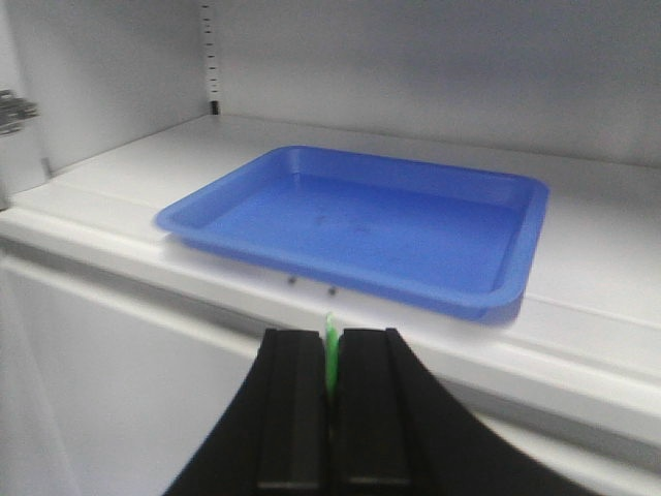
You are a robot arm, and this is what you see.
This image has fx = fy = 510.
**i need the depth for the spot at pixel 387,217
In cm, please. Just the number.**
52.3

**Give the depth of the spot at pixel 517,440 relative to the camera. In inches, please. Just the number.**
13.9

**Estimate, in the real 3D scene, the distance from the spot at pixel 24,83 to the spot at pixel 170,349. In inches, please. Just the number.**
14.4

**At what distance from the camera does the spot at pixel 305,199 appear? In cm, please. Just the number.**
56.8

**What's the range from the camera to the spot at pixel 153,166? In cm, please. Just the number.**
69.1

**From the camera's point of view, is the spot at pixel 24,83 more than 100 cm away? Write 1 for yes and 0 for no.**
0

